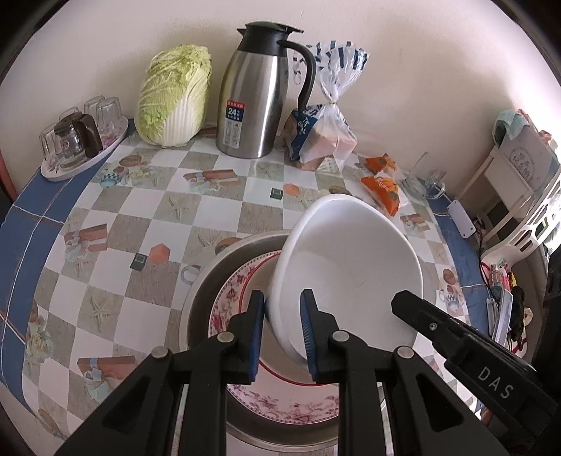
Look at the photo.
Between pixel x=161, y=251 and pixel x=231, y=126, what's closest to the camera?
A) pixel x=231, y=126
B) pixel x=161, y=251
B)
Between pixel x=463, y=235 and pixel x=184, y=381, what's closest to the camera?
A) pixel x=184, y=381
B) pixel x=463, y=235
A)
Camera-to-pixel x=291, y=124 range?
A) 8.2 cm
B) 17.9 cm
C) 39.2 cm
C)
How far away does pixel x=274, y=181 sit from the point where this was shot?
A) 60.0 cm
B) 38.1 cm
B)
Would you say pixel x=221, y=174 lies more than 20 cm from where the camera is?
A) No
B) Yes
B)
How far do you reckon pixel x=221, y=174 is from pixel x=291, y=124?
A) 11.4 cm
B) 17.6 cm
B)
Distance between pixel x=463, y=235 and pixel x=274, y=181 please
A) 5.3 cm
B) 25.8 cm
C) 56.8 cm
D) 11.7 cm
C)
